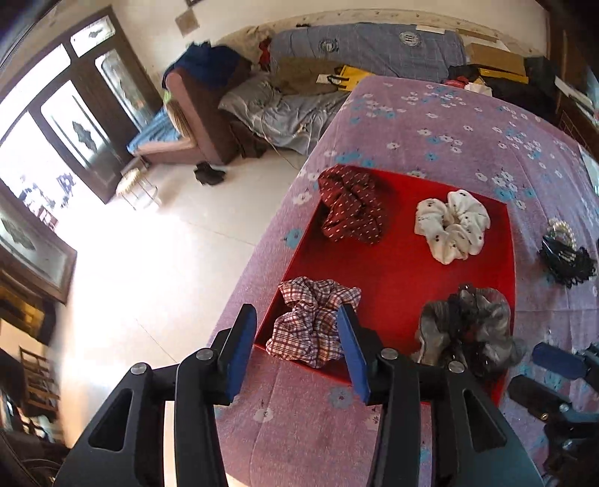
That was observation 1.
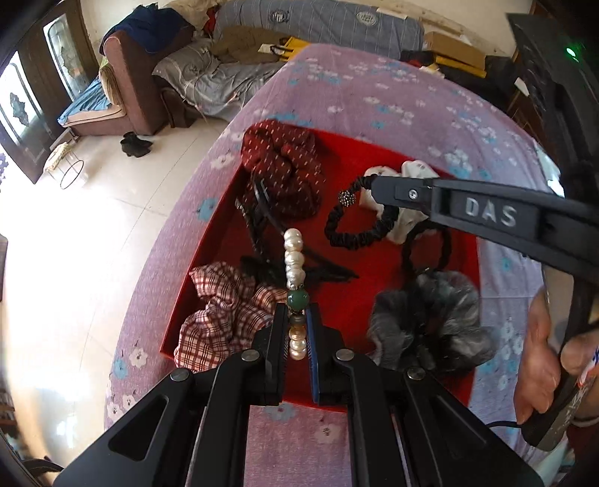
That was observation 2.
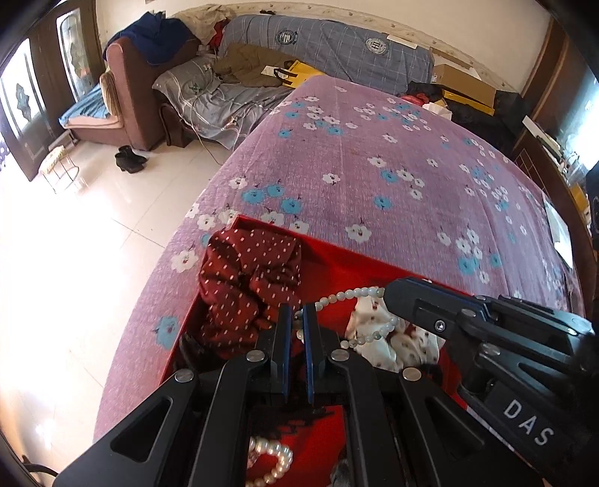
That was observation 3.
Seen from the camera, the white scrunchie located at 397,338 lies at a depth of 15.8 centimeters.
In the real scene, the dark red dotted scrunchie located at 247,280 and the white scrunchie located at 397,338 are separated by 12.0 centimeters, point to point.
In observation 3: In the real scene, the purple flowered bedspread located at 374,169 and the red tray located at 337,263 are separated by 16.6 centimeters, point to point.
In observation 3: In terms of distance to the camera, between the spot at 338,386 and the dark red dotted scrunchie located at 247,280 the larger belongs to the dark red dotted scrunchie located at 247,280.
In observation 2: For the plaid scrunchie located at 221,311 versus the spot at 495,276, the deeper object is the spot at 495,276.
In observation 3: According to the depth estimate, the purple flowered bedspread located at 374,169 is 28.5 centimeters from the camera.
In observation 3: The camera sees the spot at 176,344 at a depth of 13.0 centimeters.
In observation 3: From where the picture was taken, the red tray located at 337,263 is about 19.4 centimeters away.
